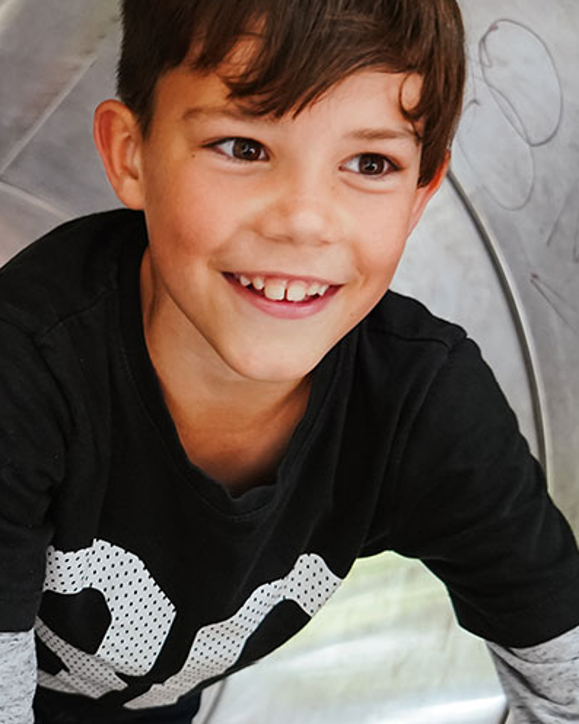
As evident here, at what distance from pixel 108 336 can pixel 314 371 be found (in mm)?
133

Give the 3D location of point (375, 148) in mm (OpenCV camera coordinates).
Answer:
(48, -118, 908)

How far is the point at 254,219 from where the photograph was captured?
2.91 ft

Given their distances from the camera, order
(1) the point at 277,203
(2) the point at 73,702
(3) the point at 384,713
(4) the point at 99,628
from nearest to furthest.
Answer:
(1) the point at 277,203
(4) the point at 99,628
(2) the point at 73,702
(3) the point at 384,713

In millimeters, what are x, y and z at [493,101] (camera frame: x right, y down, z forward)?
(176, -224, 1414)

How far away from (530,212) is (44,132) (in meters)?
0.53

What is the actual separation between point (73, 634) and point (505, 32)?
637 millimetres

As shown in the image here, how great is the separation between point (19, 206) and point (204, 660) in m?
0.77

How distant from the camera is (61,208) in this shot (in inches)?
67.7

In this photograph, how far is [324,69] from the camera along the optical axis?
2.86 feet

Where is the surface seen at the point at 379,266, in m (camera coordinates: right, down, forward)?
(0.05, -0.05, 0.93)

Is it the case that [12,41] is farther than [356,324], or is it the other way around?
[12,41]

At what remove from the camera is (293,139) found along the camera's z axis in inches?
34.4

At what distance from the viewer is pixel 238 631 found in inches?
42.5

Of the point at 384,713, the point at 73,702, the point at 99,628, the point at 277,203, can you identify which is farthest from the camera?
the point at 384,713

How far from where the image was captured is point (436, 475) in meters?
1.00

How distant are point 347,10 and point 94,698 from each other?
1.89 feet

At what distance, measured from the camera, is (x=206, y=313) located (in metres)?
0.92

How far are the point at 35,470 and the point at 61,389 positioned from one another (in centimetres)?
5

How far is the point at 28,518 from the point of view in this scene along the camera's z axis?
3.05 ft

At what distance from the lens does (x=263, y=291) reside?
908mm

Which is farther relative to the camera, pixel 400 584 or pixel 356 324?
pixel 400 584

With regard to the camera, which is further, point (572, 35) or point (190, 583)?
point (572, 35)
